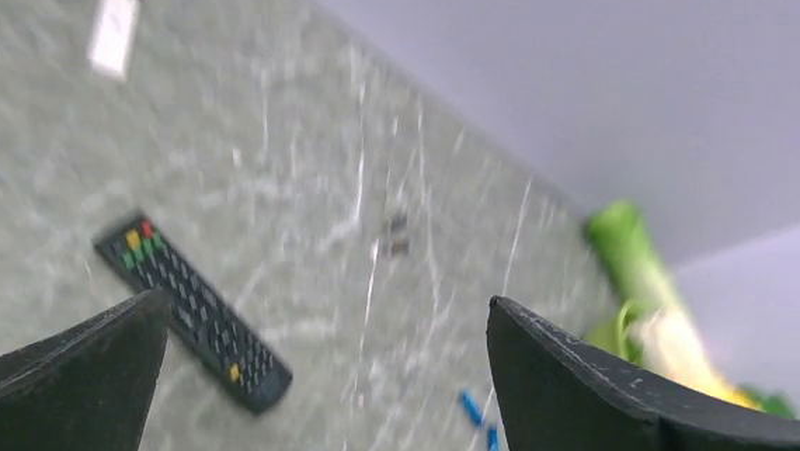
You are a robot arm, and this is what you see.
How far does the arm still need to advance before the fingertips are even with the black remote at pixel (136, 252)?
A: 11.6 cm B: 17.6 cm
B
The black remote sideways from the fingers: how far?
A: 15.8 cm left B: 15.8 cm right
A
